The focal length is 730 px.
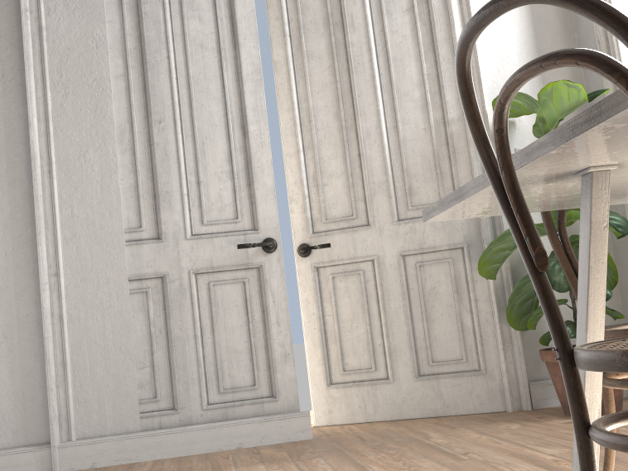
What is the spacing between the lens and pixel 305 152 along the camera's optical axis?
4.26 metres

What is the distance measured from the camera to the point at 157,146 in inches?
148

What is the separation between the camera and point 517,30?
4.14 metres

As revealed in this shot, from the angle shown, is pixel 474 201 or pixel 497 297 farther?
pixel 497 297

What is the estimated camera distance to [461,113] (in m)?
4.04

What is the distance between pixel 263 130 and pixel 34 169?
1171 mm

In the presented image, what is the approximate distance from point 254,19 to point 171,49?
1.55 ft

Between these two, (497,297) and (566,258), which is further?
(497,297)

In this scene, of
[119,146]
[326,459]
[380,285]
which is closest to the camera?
[326,459]

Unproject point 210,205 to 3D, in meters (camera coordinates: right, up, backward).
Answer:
(-0.54, 0.15, -3.78)

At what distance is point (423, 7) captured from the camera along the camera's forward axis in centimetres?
417

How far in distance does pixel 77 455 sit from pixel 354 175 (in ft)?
6.78

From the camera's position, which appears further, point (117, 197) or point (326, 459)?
point (117, 197)

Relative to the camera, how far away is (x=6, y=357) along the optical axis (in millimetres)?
3488

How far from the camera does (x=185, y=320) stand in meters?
3.66

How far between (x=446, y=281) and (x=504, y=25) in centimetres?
147

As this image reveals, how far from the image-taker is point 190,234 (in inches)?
147

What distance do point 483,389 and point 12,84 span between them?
9.47 ft

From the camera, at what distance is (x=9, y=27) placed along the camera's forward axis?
3726 mm

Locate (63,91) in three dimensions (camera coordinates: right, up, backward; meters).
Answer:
(-1.28, 0.73, -3.72)

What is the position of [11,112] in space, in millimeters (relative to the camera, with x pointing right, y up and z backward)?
(-1523, 621, -3664)

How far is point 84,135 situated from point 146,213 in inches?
19.7

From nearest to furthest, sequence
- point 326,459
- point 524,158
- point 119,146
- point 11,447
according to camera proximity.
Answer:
point 524,158 → point 326,459 → point 11,447 → point 119,146
